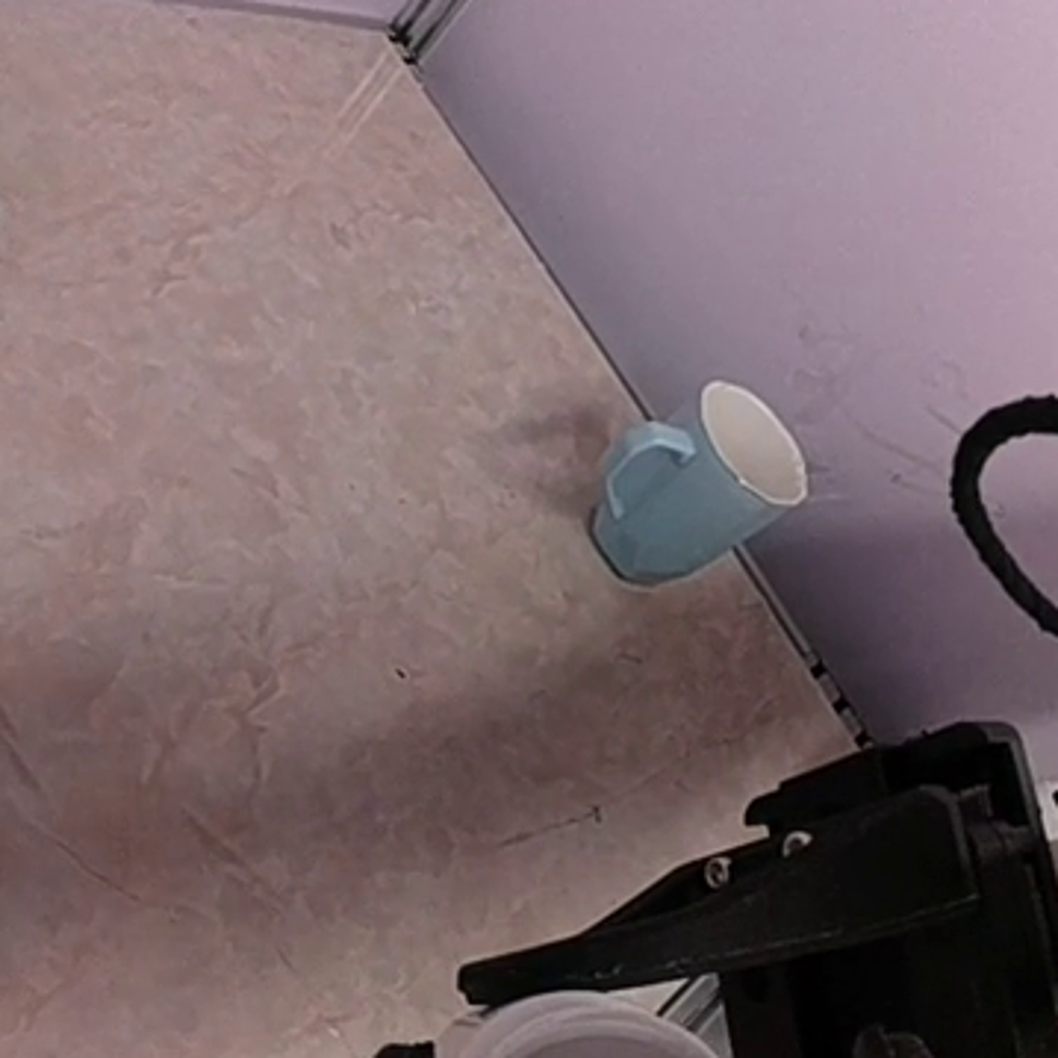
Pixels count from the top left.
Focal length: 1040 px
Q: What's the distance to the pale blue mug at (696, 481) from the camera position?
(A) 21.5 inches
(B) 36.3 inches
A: (A)
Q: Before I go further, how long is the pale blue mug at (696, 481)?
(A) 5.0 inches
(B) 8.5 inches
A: (A)
